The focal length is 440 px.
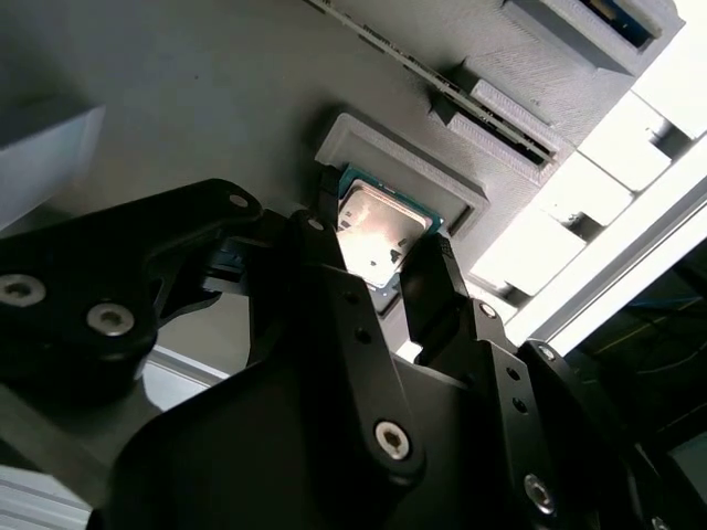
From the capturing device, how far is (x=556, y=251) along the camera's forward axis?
0.18 meters

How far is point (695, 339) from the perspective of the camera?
4.141 ft

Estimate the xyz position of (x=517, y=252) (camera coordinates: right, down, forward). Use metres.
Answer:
(0.067, -0.004, 0.177)

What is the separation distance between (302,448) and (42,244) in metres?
0.06

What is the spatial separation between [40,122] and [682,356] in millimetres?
1629

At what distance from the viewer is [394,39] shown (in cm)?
13.1

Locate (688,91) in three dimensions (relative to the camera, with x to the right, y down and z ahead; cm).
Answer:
(11.2, -5.7, 14.4)

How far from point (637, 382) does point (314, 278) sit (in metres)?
1.60

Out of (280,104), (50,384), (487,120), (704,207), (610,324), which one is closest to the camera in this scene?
(50,384)

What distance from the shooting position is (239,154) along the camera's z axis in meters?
0.15

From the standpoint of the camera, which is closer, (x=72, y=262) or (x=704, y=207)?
(x=72, y=262)

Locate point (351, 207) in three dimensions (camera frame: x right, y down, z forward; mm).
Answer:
(0, -18, 142)

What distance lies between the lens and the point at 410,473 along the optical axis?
60mm

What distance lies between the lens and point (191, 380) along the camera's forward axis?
219 mm

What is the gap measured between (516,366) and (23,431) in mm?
92

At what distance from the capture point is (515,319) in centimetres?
19.6

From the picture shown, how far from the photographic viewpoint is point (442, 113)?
13.1 cm

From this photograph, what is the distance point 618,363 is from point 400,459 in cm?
151.1

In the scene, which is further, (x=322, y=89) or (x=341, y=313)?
(x=322, y=89)

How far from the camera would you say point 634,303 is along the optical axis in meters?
1.18

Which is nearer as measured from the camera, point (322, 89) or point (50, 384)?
point (50, 384)

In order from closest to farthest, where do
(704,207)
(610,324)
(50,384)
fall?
(50,384)
(704,207)
(610,324)

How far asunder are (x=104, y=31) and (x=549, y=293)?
0.19 meters
